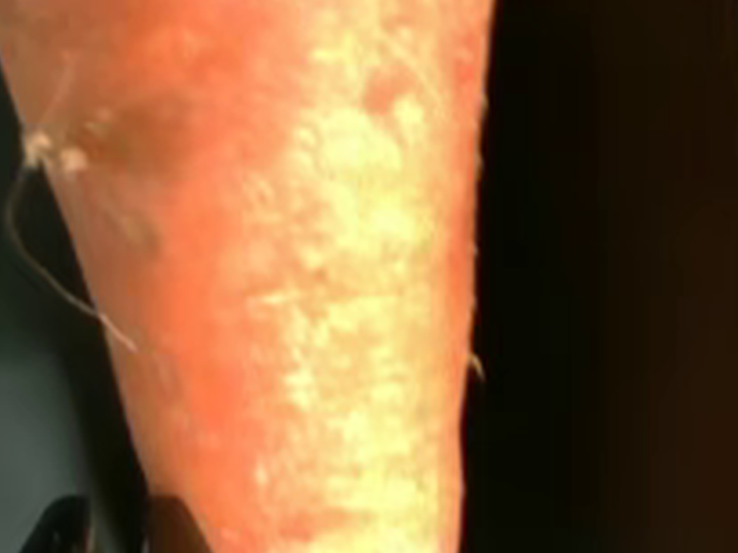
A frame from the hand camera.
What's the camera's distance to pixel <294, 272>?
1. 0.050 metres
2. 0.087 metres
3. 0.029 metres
2

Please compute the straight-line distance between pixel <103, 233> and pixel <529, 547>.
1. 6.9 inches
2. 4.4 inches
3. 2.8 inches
3

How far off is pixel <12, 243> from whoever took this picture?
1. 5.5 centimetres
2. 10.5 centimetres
2

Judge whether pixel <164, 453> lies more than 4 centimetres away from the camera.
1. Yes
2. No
1

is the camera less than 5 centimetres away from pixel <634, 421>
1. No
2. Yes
1

